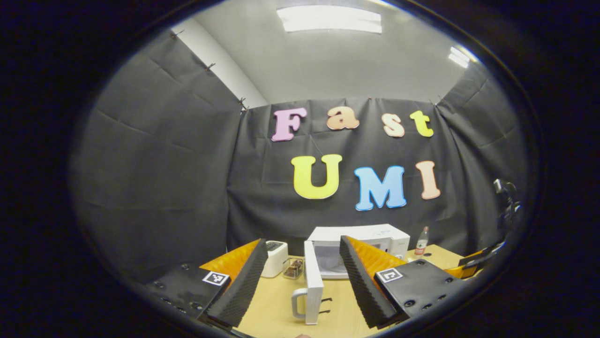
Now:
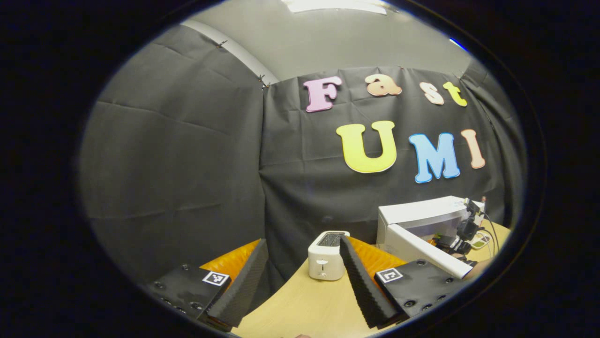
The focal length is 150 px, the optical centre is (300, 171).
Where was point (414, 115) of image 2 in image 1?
[367, 148]
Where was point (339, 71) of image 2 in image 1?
[308, 101]
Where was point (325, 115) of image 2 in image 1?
[285, 145]
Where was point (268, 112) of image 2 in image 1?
[240, 136]
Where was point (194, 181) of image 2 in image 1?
[176, 191]
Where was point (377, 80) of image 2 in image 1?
[339, 112]
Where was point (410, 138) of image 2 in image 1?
[356, 171]
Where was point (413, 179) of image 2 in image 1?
[353, 206]
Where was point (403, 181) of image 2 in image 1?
[344, 208]
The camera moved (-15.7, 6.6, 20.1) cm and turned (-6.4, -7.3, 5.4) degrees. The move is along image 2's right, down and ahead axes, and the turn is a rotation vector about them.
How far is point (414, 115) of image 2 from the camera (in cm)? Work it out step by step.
In image 1: (367, 148)
Lens distortion: too large to triangulate
Depth by eye ≈ 68.7 cm
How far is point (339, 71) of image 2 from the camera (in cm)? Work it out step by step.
In image 1: (308, 101)
Lens distortion: too large to triangulate
Depth by eye ≈ 96.9 cm
